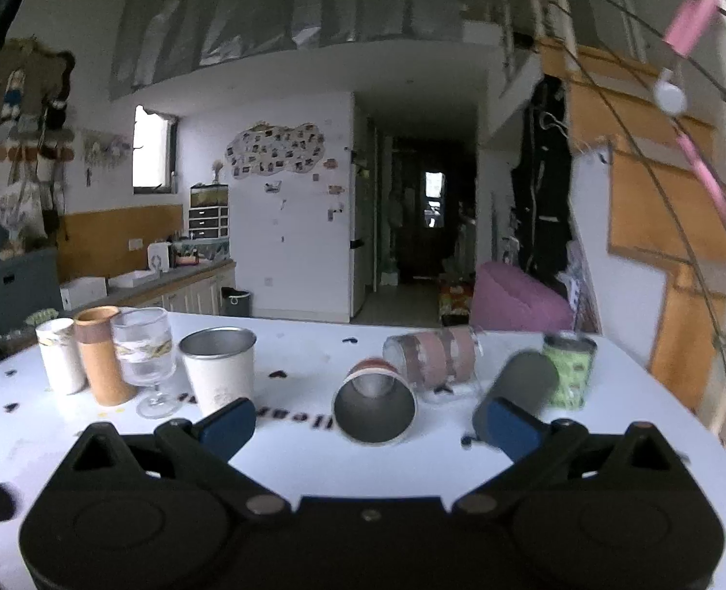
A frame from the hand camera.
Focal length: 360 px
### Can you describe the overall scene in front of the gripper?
A black gripper with blue pads faces a white table holding an assortment of cups and a stemmed glass, some upright and some lying on their sides. Behind the table is a home interior with a counter along the left, a photo display on a white wall and a dark hallway. Wooden stairs rise on the right.

### Looking at this photo, what's the depth of the dark grey cup at [521, 387]?
About 12.8 in.

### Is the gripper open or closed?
It is open.

### For my depth test, please say which of the spot at pixel [199, 518] and the spot at pixel [250, 162] is the farther object.
The spot at pixel [250, 162].

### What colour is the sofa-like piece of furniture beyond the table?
It is a purplish pink.

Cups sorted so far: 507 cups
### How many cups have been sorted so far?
So far, 507 cups have been sorted.

### From the camera, how far is the green patterned cup at [567, 370]?
About 14.2 in.

